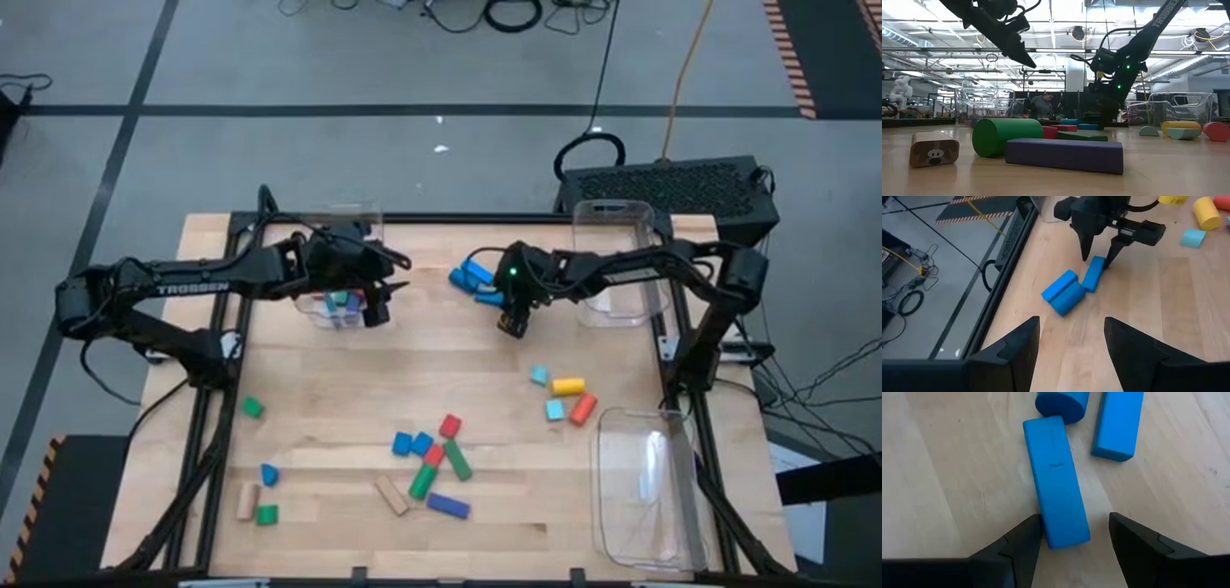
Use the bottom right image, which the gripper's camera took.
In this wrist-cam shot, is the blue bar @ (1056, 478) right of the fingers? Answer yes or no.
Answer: No.
